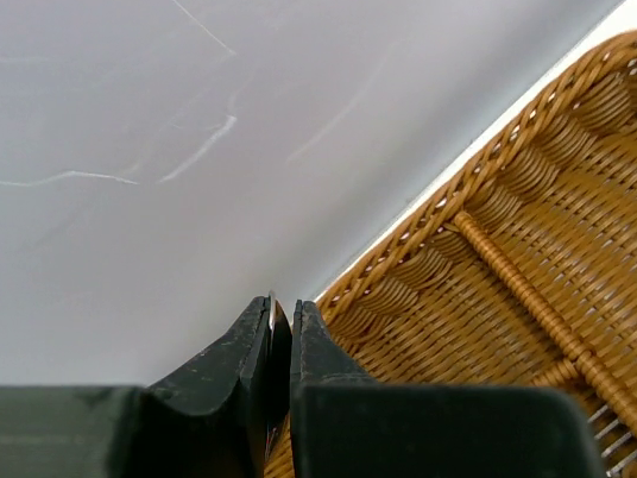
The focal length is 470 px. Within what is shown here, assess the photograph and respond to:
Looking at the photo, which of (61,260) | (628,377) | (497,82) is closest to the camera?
(628,377)

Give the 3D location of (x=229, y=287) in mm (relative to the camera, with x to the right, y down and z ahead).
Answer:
(-70, 38, 366)

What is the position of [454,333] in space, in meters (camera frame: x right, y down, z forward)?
(0.081, 0.056, 0.277)

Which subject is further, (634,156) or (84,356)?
(84,356)

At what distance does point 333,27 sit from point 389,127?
8.7cm

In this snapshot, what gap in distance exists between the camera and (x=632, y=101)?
0.24 metres

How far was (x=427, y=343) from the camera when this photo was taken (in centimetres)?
28.6

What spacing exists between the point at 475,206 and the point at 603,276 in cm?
7.2

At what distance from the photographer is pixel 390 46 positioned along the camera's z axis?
28.1 cm

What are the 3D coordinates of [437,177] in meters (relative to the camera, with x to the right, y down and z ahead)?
(0.090, -0.046, 0.356)

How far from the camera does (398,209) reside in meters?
0.37

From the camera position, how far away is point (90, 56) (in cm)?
21.4

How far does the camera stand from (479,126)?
0.34 m

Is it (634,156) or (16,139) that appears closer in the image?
(16,139)

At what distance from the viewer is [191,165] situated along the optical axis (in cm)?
27.7

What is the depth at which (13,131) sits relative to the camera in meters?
0.22

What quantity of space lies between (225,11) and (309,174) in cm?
12.2

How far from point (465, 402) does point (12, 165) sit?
0.26 meters

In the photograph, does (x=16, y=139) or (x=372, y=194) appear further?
(x=372, y=194)

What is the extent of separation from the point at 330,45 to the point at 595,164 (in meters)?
0.16

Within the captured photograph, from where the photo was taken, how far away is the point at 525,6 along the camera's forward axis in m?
0.30

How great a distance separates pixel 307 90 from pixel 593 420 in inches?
8.87

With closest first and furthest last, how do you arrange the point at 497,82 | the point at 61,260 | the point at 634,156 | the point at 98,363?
the point at 634,156
the point at 61,260
the point at 497,82
the point at 98,363
